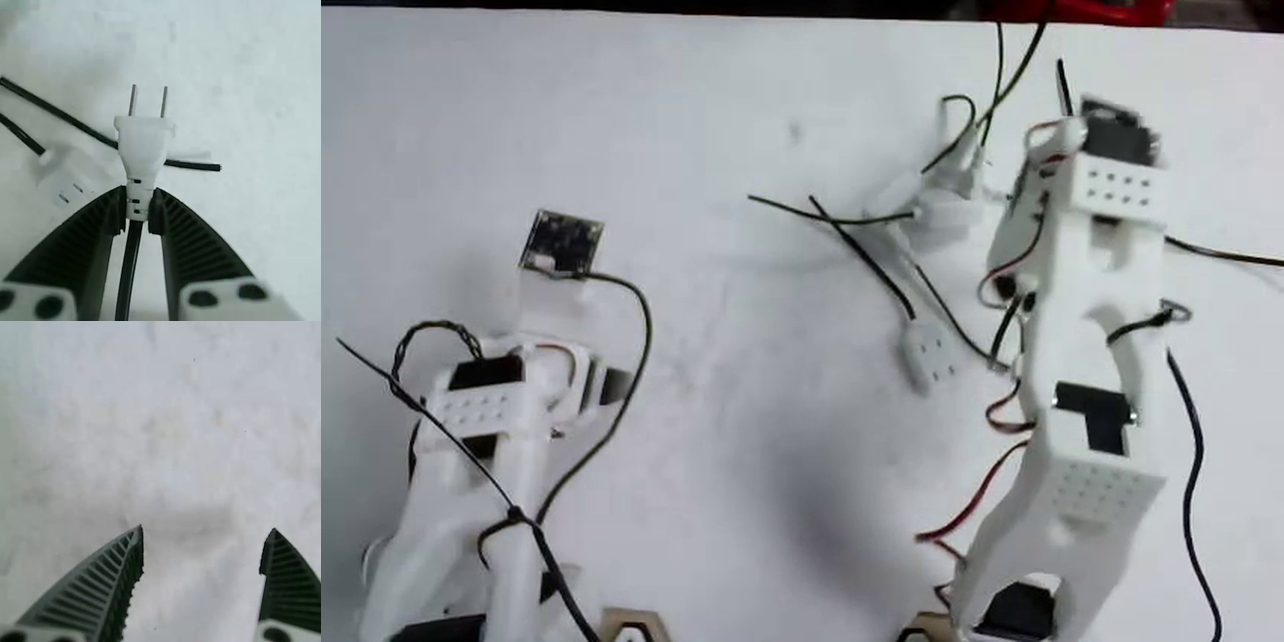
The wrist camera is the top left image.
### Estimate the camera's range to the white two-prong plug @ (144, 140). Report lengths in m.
0.125 m from the camera.

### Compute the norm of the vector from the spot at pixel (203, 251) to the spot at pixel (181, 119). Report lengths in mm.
Estimated: 89 mm.

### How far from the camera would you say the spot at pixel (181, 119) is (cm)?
17.0 cm, roughly.

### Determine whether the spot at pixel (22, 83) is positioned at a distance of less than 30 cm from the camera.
yes

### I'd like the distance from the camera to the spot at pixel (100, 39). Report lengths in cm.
Estimated at 14.6 cm.

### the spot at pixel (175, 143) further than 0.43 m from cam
no

